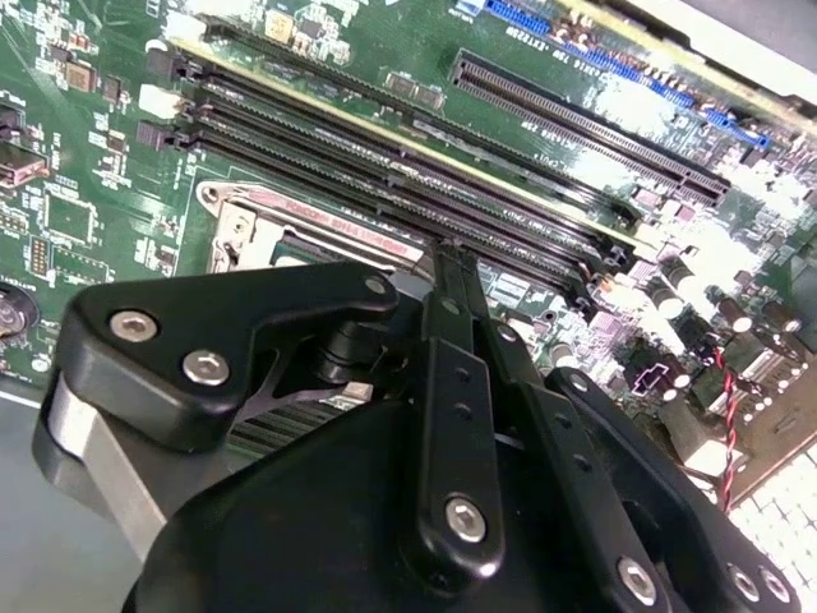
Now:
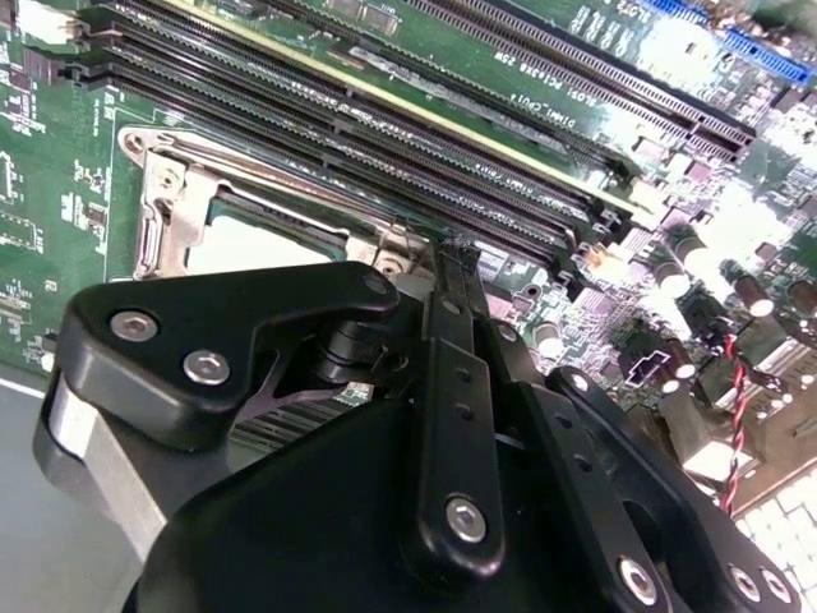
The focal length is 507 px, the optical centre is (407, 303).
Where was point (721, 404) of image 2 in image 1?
[714, 408]
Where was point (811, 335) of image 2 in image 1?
[783, 346]
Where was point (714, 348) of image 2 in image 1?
[705, 359]
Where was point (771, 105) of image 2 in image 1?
[740, 161]
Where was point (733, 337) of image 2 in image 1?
[721, 349]
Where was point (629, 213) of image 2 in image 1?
[632, 248]
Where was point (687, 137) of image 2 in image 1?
[677, 187]
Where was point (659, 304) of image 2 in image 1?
[656, 324]
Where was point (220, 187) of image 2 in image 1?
[285, 231]
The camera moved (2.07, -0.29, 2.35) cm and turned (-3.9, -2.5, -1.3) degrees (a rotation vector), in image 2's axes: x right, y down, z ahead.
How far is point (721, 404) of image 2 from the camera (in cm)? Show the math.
Match in image 1: (714, 408)
Lens distortion: small
With the camera's turn undone = (714, 408) rotated by (3.9, 2.5, 1.3) degrees = (739, 382)
Parallax in y = 382 − 404 = -22 px
Pixels from centre = 382 − 303 = 79 px
Depth = (focal length × move down − pixels from centre × move ahead) / parallax = (507 × (-0.29) − 79 × 2.35) / (-22) = (-147.03 − 185.65) / (-22) = -332.68 / (-22) = 15.1 cm
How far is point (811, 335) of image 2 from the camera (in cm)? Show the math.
Match in image 1: (783, 346)
Lens distortion: small
With the camera's turn undone = (783, 346) rotated by (3.9, 2.5, 1.3) degrees = (816, 321)
Parallax in y = 321 − 335 = -14 px
Pixels from centre = 321 − 303 = 18 px
Depth = (focal length × move down − pixels from centre × move ahead) / parallax = (507 × (-0.29) − 18 × 2.35) / (-14) = (-147.03 − 42.3) / (-14) = -189.33 / (-14) = 13.5 cm
